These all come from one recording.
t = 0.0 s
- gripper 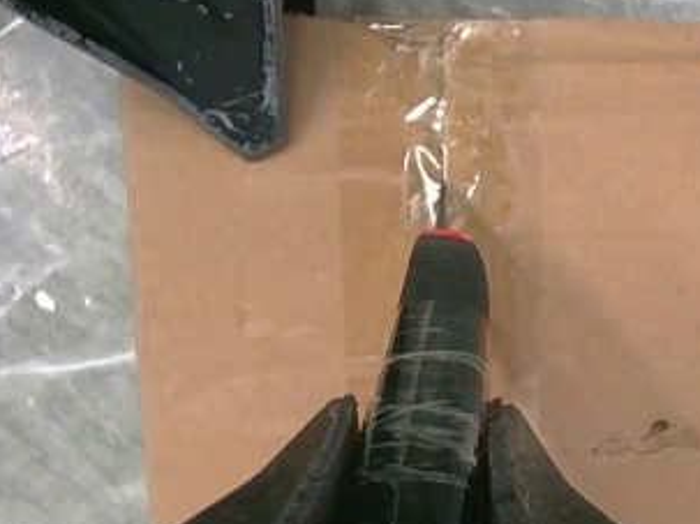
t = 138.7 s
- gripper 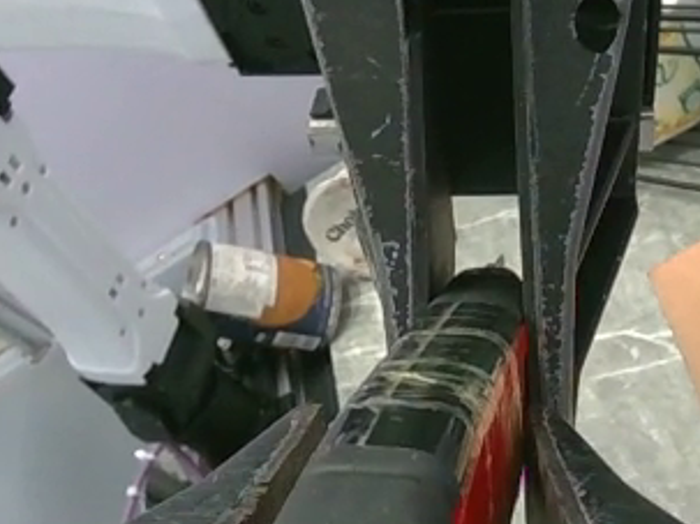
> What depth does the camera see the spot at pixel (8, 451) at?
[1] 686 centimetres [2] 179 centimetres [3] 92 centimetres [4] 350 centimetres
3
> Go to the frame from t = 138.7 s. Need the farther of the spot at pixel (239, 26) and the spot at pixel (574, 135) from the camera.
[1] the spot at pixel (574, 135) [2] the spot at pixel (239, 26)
2
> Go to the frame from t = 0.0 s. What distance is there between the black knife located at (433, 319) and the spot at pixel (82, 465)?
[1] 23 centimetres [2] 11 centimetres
1
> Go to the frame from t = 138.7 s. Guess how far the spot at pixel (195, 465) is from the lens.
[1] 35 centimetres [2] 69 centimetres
2
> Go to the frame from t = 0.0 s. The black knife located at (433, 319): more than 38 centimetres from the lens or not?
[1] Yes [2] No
2
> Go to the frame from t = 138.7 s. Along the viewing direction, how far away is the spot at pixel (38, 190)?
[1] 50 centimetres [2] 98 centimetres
1
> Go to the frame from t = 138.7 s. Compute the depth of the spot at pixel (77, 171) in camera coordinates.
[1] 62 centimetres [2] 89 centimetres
2
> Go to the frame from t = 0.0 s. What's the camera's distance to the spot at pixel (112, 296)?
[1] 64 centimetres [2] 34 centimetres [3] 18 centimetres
2
